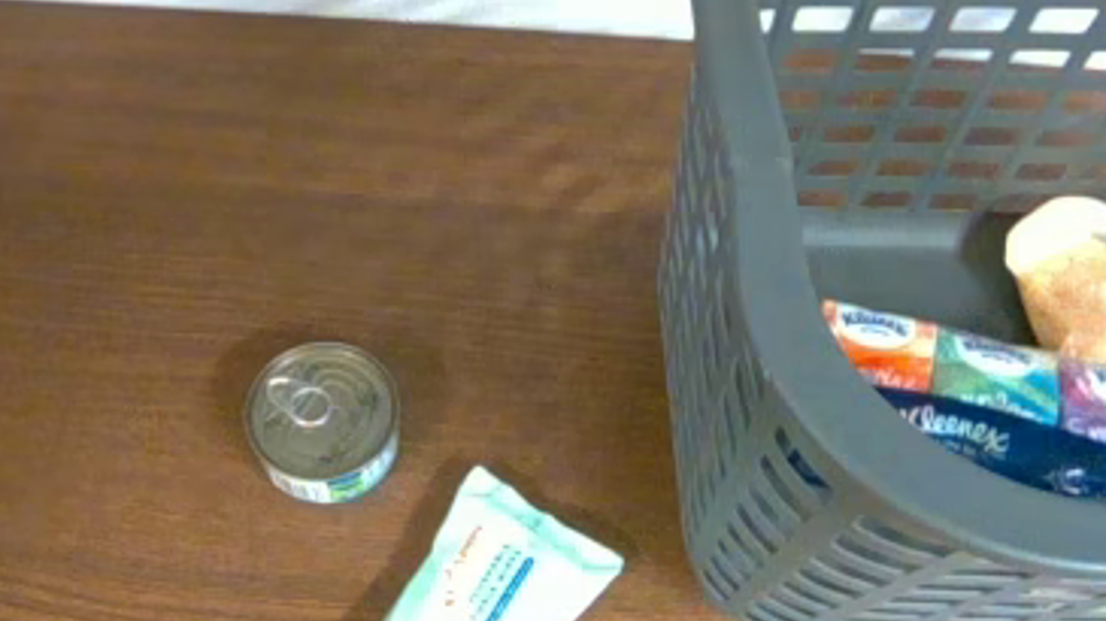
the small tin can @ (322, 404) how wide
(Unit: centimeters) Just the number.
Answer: 7.4
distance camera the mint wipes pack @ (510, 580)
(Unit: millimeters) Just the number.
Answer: 449
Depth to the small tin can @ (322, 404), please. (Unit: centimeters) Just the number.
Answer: 48.5
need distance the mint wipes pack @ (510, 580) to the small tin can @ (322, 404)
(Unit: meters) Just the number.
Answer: 0.125
